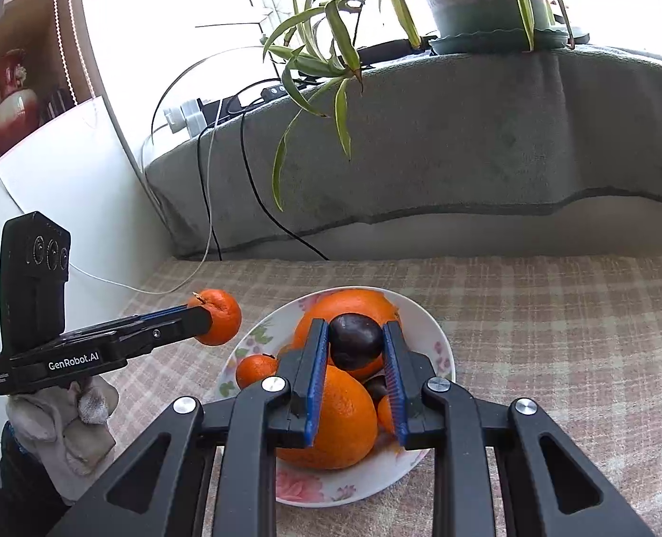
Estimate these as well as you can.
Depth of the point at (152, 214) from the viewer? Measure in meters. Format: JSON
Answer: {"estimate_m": 0.523}
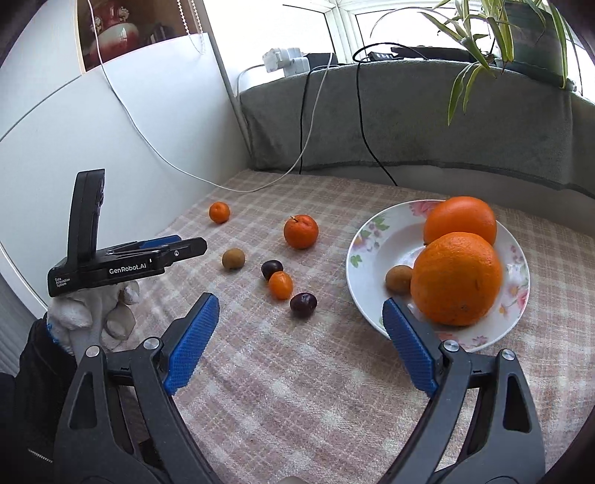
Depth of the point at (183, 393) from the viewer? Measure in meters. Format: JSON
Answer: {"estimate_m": 0.154}
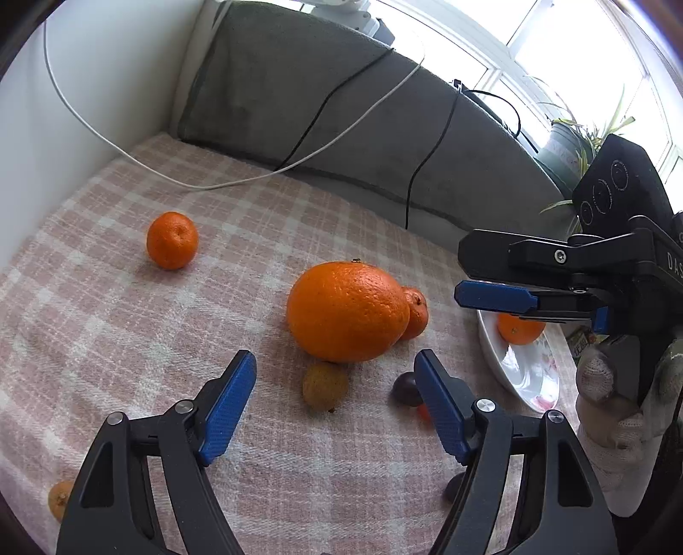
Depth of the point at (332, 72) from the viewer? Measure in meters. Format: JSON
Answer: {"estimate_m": 0.224}
